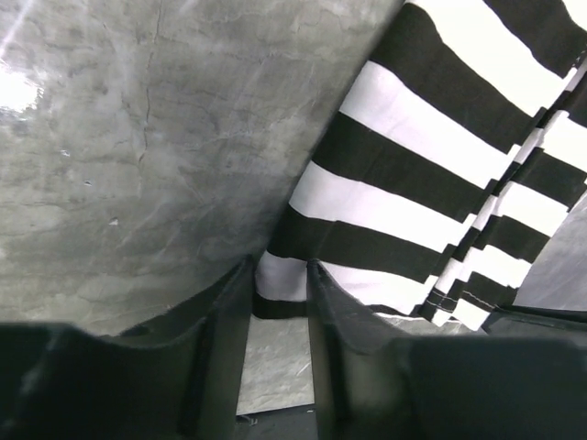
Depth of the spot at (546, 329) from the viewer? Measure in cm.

21.6 cm

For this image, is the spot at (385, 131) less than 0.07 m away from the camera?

nope

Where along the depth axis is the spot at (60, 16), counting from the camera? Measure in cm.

8.8 cm

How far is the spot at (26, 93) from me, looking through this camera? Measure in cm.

9.3 cm

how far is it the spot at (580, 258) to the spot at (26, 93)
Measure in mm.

365 mm

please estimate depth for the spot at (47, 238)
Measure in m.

0.114 m

